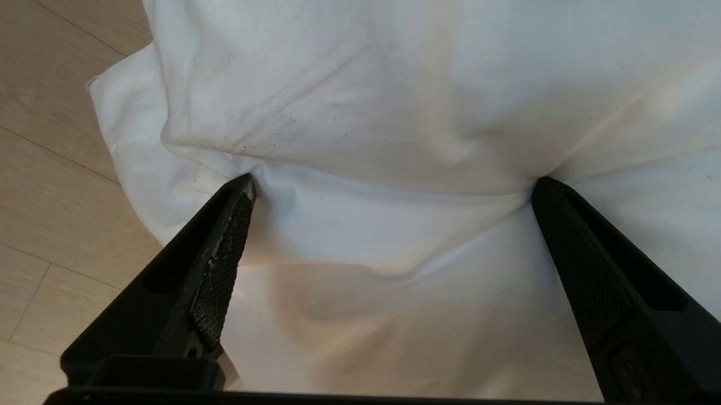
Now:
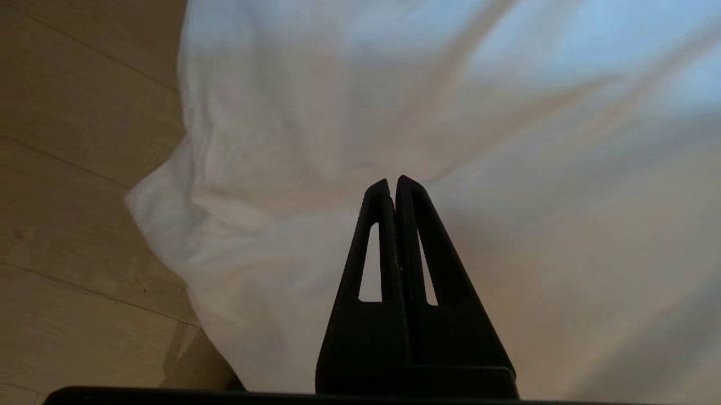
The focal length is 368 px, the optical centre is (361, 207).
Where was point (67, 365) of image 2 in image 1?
[74, 241]
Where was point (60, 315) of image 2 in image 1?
[65, 190]
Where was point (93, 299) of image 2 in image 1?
[99, 180]
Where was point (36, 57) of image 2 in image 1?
out of view
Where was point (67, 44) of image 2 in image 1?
out of view
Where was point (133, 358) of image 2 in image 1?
[139, 246]
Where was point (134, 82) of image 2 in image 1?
out of view
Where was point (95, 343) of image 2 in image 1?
[101, 225]
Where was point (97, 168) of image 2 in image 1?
[100, 30]
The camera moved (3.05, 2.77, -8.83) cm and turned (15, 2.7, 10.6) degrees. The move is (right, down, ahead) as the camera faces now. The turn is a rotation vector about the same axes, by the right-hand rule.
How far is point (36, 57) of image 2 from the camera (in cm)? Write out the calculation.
In image 1: out of view, so can't triangulate
Depth ≈ 56.7 cm
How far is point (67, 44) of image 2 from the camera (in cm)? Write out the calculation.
In image 1: out of view, so can't triangulate
Depth ≈ 57.4 cm
